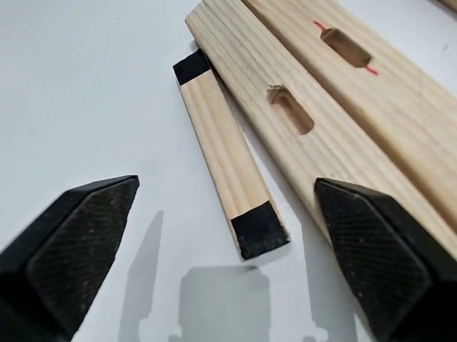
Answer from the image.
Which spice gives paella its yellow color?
Saffron
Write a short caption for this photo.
Robot gripper approaching wooden pieces
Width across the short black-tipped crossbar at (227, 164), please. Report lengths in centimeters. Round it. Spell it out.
three centimetres
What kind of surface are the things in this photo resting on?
They are resting on a smooth, white surface.
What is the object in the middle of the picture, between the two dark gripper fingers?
It is a short strip of pale wood with black ends.
